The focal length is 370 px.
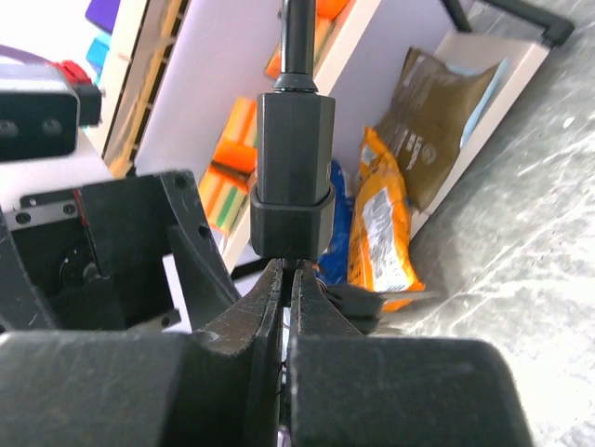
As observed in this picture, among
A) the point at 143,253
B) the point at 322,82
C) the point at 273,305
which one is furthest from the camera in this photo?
the point at 322,82

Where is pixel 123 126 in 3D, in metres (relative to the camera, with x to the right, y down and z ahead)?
(-0.234, -0.123, 0.468)

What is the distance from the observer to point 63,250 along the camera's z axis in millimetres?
188

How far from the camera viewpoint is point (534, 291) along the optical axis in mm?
342

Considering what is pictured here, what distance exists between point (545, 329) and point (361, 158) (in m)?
0.348

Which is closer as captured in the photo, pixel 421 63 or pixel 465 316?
pixel 465 316

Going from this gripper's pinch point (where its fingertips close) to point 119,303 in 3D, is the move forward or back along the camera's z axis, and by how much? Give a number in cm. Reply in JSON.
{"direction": "forward", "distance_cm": 5.0}

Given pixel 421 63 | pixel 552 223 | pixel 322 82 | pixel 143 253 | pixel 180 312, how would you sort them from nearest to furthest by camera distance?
pixel 143 253 < pixel 180 312 < pixel 552 223 < pixel 322 82 < pixel 421 63

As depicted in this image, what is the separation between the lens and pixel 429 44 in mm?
642

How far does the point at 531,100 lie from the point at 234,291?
431 mm

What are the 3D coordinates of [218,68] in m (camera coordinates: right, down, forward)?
(-0.145, -0.259, 0.616)

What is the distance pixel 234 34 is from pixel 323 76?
0.283 m

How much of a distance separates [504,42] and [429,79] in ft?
0.316

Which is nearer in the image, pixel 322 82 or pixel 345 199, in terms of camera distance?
pixel 322 82

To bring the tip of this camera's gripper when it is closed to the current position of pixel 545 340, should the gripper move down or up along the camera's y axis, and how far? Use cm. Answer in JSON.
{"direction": "down", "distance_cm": 8.5}

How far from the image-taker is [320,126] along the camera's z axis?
0.337 ft

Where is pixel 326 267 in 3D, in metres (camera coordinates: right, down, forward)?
(0.037, 0.076, 0.603)

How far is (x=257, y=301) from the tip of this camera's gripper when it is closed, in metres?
0.052

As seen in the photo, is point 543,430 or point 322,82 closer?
point 543,430

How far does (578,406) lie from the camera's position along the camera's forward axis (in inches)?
10.95

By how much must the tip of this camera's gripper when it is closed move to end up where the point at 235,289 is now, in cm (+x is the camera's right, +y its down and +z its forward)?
(-3.0, 1.6, 4.0)

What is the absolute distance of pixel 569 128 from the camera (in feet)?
1.224

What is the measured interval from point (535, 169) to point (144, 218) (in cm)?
39.0

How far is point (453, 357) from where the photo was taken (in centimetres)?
3.3

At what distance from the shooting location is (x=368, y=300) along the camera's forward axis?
0.497ft

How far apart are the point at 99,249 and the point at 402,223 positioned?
355 mm

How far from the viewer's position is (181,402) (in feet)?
0.110
